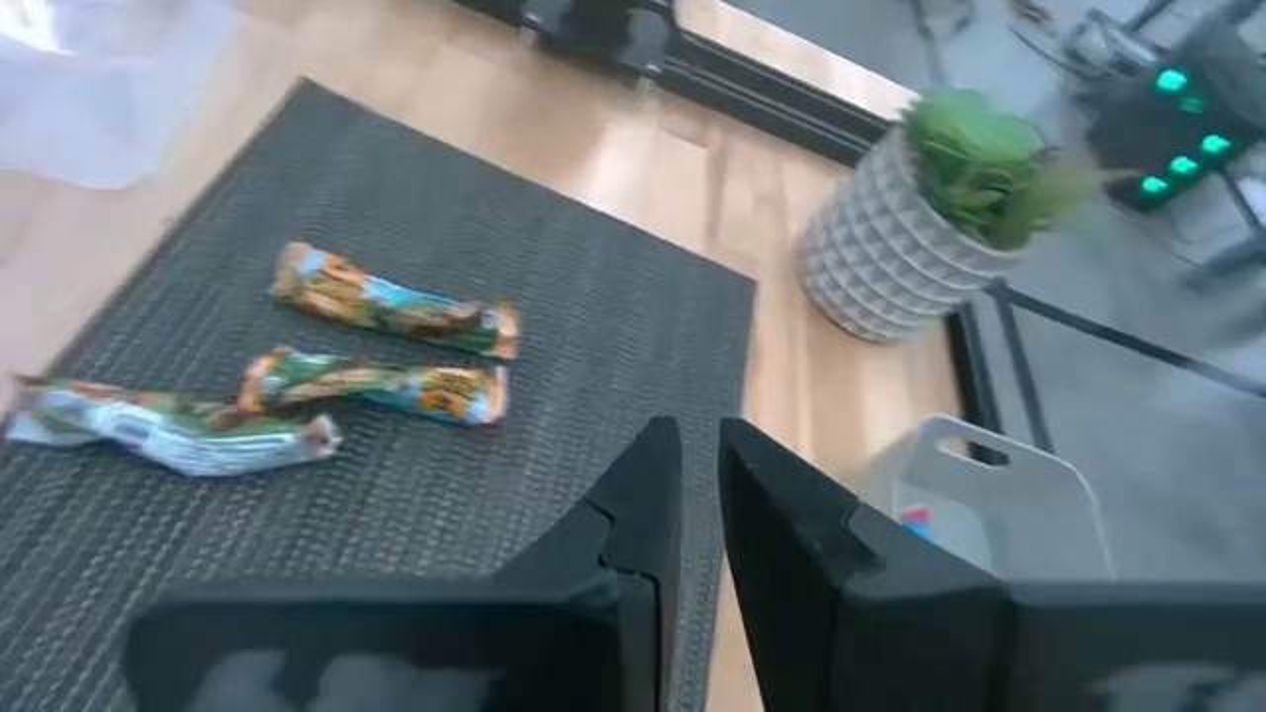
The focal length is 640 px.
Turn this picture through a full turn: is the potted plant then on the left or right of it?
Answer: right
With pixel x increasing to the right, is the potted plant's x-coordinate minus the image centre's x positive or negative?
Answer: positive
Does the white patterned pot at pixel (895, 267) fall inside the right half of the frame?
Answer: yes
